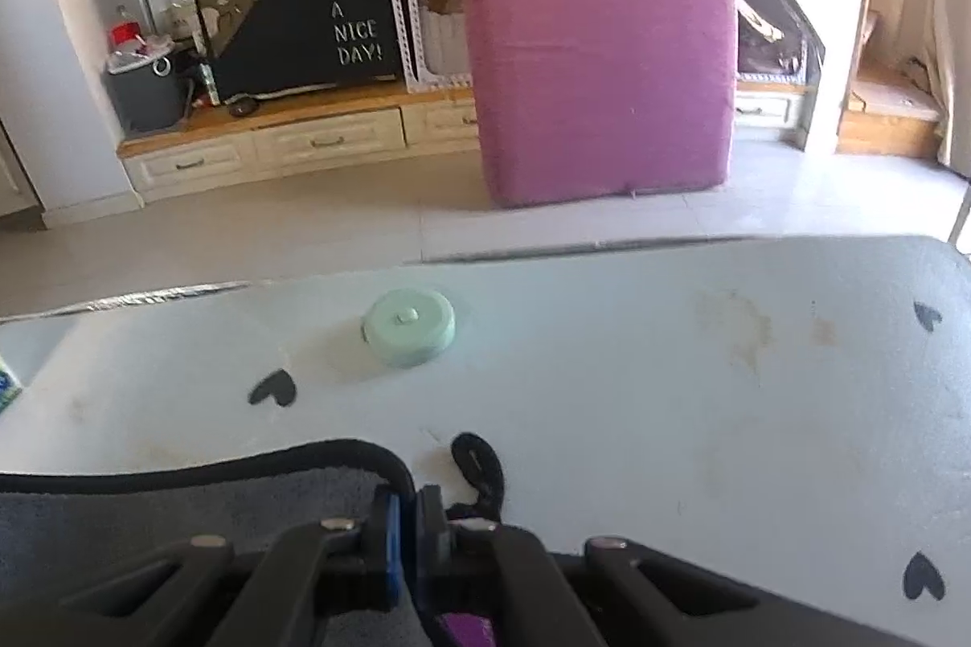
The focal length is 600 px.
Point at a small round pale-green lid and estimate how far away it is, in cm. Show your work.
Position in the image: (409, 325)
Edges: (370, 349), (449, 302)
Size in pixels = sqrt((449 - 370)**2 + (349 - 302)**2) = 92 px
Physical size ~ 5.0 cm
Distance = focal length * physical size / size in pixels = 600 * 5.0 / 92 = 32.6 cm
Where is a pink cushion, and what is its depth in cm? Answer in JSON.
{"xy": [600, 66], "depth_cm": 135.0}
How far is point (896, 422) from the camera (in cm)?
24.1
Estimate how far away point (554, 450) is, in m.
0.269
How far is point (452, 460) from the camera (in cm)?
27.4
